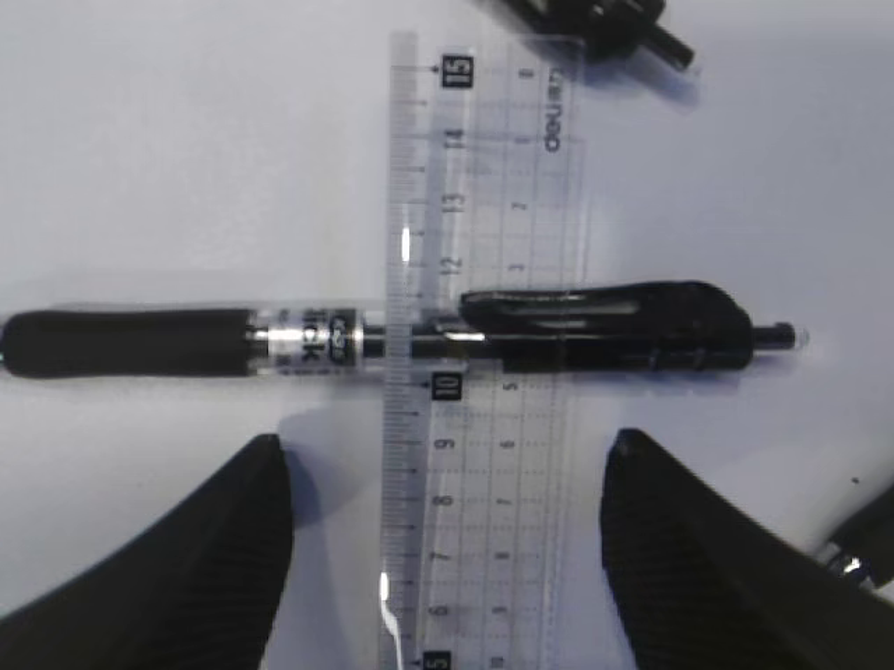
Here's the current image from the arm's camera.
(1) From the wrist camera, does the pen at (379,339) show up left or right of the gripper?
Solution: left
(2) How far is the pen at (379,339) displaced vertically from the end effector's aim, in the end effector frame, in inches? Just the number. Use signs: + is up.
Solution: +0.8
